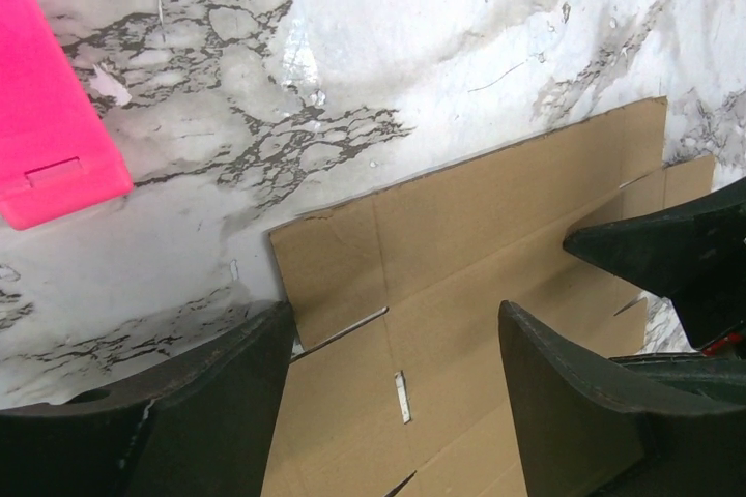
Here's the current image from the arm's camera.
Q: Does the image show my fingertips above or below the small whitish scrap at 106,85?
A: below
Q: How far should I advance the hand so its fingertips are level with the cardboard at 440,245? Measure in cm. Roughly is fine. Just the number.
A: 4
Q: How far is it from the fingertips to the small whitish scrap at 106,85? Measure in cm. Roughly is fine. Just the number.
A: 10
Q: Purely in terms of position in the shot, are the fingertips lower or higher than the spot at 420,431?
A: higher
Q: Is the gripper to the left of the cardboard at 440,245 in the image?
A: yes
